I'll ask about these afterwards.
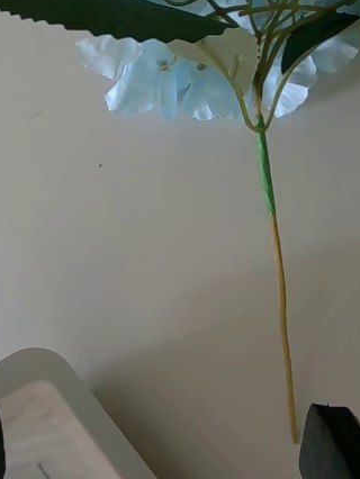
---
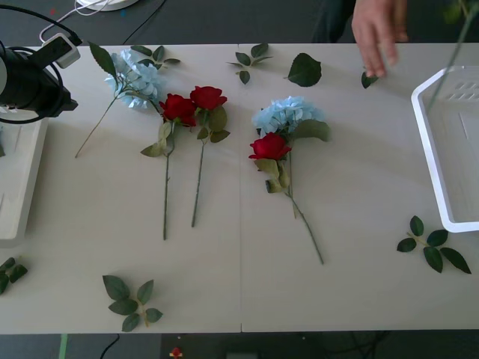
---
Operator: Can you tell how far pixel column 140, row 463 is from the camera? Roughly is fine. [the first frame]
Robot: Looks like 26 cm.
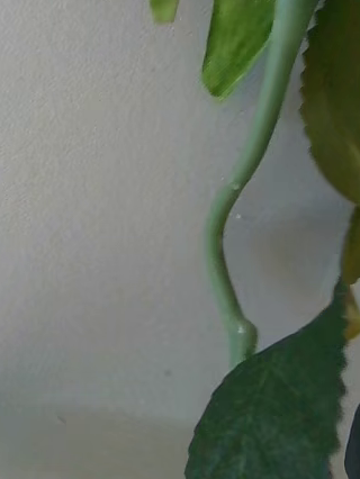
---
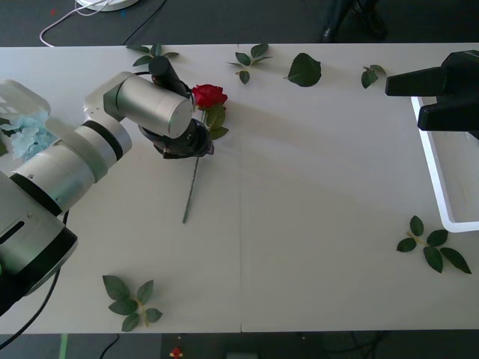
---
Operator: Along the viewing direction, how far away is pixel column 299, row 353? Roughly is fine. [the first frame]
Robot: That's 25 cm.
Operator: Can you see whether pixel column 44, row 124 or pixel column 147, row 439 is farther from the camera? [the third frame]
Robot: Pixel column 147, row 439 is further away.
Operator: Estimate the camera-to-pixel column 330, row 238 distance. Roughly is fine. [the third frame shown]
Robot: It's about 11 cm away.
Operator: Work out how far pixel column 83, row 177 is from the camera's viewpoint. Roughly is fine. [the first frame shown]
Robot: The camera is 28 cm from pixel column 83, row 177.
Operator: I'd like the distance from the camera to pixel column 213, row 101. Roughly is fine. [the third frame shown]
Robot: 10 cm from the camera.
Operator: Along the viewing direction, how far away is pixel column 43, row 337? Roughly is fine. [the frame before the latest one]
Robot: The camera is 11 cm from pixel column 43, row 337.
